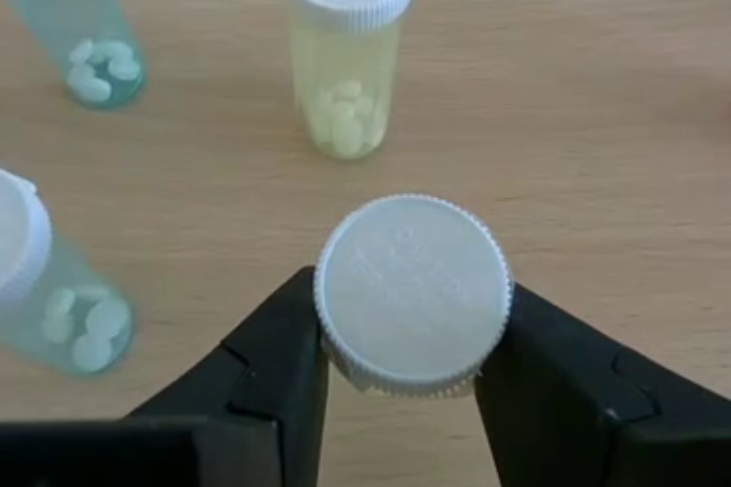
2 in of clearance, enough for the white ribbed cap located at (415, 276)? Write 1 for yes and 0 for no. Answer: 1
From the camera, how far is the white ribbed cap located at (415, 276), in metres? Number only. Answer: 0.087
